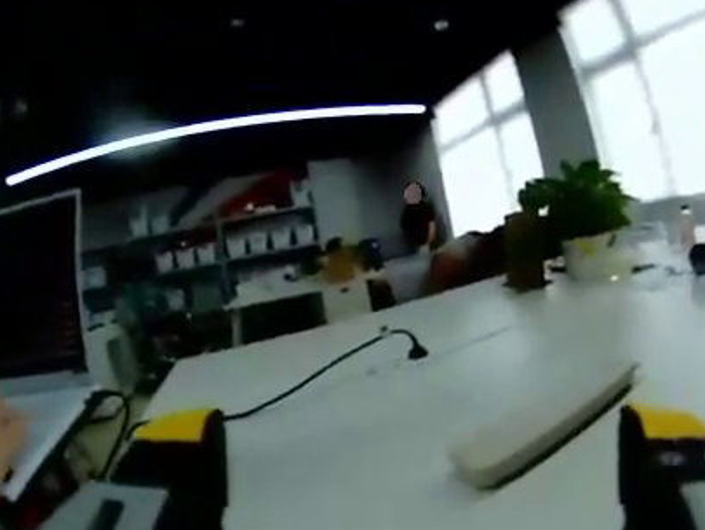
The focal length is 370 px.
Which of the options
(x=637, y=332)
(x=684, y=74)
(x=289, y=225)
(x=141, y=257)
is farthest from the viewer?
(x=289, y=225)

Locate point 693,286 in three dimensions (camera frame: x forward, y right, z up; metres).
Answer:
(0.520, 0.711, -0.056)

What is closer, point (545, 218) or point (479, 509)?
point (479, 509)

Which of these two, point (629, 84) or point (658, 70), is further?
point (629, 84)

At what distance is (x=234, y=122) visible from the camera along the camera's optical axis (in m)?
3.589

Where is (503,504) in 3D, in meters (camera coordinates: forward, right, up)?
(0.217, 0.105, -0.185)

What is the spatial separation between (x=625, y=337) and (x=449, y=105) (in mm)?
4229

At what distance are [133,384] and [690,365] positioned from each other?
4135 millimetres

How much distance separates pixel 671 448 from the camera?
0.055m

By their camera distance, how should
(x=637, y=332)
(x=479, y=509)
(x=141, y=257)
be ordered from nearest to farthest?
(x=479, y=509), (x=637, y=332), (x=141, y=257)

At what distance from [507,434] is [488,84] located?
153.87 inches

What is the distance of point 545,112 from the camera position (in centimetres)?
267.6

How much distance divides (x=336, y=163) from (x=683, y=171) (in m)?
4.586

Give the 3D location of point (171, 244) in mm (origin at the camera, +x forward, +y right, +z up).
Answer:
(4613, -2529, 249)

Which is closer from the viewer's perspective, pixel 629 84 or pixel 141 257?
pixel 629 84

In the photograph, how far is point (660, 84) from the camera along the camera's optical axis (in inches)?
63.56

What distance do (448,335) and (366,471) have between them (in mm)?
470

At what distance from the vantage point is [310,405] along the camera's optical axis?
52.6cm

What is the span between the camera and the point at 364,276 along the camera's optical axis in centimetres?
310.7

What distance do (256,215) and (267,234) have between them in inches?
12.04

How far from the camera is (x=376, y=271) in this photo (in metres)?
3.378

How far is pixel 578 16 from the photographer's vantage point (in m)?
2.055

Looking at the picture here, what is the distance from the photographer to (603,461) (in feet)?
0.707
